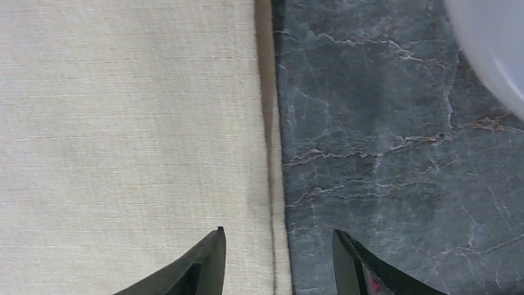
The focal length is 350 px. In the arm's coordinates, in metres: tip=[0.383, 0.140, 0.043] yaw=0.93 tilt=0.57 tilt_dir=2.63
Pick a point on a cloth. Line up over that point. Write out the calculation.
Cloth: pixel (139, 135)
Going straight down, the gripper lands at: (284, 214)
Gap right in the picture ≈ -0.070 m
Gap up in the picture ≈ 0.040 m
Picture right, in the arm's axes = (cos(yaw), sin(yaw)) = (cos(0.93), sin(0.93)) = (0.598, 0.802)
Picture up, in the arm's axes = (-sin(yaw), cos(yaw)) = (-0.802, 0.598)
Move = gap right × picture right + gap up × picture up = -0.070 × (0.598, 0.802) + 0.040 × (-0.802, 0.598) = (-0.074, -0.032) m
Goal = tip + move = (0.383, 0.140) + (-0.074, -0.032) = (0.309, 0.108) m
Length of the move = √((-0.074)² + (-0.032)²) = 0.081 m
Lined up before the move (within 0.02 m)? 0.081 ≥ 0.02, so no
